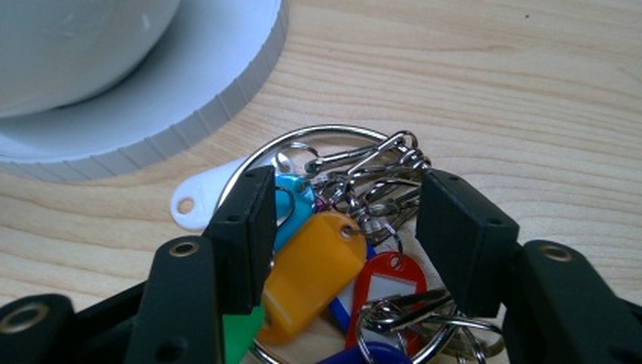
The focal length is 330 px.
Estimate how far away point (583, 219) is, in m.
0.12
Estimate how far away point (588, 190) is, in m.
0.12
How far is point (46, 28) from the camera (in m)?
0.08
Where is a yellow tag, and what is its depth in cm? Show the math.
Location: (320, 261)
Endpoints: (278, 253), (329, 302)
Size in the image = √((329 - 278)² + (302 - 253)²) = 71 px
True size ≈ 2.1 cm
Distance = focal length × true size / size in the image = 330 × 2.1 / 71 = 9.8 cm
